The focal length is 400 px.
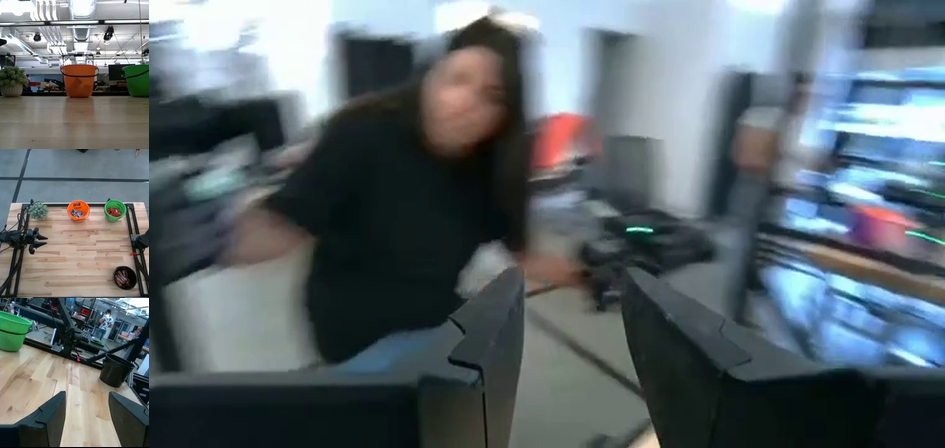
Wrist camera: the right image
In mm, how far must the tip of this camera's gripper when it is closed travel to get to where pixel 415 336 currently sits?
781

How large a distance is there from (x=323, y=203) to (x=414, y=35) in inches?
128.13

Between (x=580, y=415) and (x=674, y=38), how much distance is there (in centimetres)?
354.5

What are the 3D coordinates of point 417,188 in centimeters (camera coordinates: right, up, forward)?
(-23.5, 6.0, 75.5)

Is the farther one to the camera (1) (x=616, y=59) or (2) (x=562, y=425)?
(1) (x=616, y=59)

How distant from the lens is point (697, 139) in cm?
387.1

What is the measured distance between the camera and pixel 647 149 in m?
2.329

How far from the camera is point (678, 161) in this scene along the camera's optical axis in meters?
3.975

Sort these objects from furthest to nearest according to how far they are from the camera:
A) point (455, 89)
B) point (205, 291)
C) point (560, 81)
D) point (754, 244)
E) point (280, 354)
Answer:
point (560, 81)
point (205, 291)
point (280, 354)
point (754, 244)
point (455, 89)

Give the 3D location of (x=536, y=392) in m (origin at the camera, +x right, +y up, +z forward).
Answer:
(-0.043, -0.863, 2.040)

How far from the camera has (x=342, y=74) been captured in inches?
126.15

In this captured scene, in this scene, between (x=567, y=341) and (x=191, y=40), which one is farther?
(x=191, y=40)

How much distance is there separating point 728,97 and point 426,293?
366.3 cm

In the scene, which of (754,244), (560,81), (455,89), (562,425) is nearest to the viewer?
(455,89)

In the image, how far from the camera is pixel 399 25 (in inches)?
134.49

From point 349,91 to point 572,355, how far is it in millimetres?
2662

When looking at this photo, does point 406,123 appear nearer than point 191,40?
Yes

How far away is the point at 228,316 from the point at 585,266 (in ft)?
8.309

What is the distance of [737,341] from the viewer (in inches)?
2.61

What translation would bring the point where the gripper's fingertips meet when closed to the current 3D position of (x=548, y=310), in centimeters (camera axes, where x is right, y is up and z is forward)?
(1.7, -61.1, 275.4)

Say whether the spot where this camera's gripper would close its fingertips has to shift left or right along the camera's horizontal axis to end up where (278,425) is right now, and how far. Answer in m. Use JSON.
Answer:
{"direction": "left", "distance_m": 0.035}

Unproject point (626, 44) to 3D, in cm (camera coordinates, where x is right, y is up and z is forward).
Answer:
(84.3, 180.7, 414.8)

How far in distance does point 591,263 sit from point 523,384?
1.385 meters

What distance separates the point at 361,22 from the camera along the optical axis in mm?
3316

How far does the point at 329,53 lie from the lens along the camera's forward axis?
10.568 feet

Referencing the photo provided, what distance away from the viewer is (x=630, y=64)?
4166 millimetres

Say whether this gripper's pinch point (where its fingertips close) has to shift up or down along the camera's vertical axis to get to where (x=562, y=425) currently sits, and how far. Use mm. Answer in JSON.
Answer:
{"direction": "down", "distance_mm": 909}
